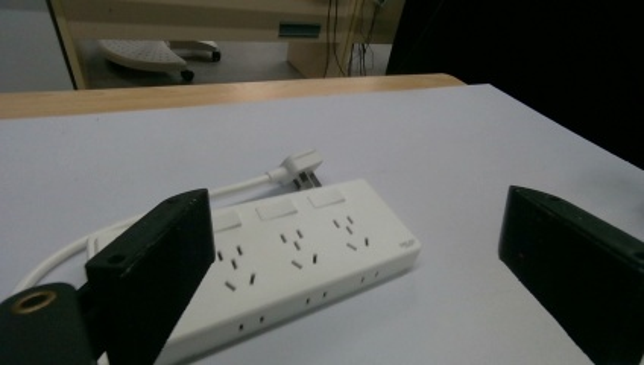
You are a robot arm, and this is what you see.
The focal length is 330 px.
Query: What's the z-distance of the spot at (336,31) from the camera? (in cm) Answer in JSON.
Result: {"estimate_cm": 165.0}
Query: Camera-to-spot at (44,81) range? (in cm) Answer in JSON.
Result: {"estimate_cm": 117.7}
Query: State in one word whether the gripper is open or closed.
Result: Open
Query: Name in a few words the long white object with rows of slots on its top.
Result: A power strip
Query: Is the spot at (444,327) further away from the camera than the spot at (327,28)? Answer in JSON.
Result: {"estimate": false}
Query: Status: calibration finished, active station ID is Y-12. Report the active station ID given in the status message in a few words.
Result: Station Y-12
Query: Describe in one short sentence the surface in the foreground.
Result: It is a flat, pale tabletop with a light wood edge at the back.
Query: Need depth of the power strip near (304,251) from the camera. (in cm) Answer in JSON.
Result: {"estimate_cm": 22.6}
